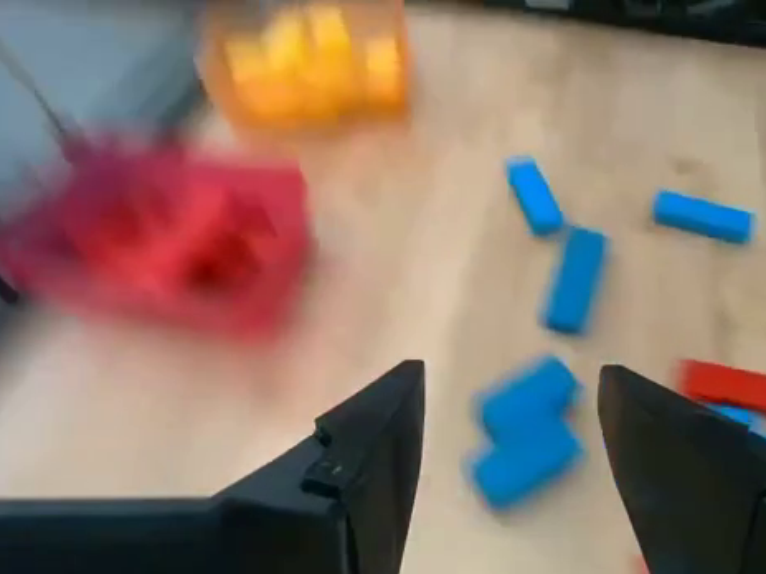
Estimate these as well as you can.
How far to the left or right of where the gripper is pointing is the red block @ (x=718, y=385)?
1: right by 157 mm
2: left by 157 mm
1
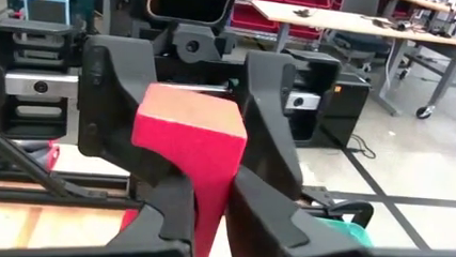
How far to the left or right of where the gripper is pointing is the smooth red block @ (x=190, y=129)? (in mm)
Left by 8 mm.
